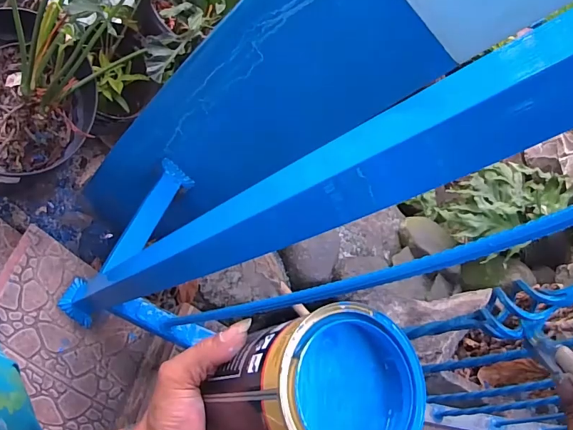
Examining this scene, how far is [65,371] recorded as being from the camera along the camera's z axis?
71.4 centimetres

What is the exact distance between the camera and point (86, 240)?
1.02 meters

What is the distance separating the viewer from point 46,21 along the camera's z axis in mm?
661

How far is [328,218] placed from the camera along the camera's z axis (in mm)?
274

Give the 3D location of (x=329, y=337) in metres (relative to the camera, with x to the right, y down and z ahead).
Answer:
(0.026, 0.078, 0.270)

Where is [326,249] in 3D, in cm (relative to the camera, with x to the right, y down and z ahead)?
(10.3, 9.0, 113.0)

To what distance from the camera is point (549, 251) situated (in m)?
1.47

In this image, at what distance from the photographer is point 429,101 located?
203 millimetres

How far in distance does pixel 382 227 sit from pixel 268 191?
46.50 inches

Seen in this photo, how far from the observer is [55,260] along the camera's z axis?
768 millimetres

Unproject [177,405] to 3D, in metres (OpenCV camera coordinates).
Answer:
(-0.075, 0.127, 0.267)

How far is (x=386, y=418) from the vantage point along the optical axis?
27.5cm

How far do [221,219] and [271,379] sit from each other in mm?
150

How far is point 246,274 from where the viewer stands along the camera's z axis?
98.9cm
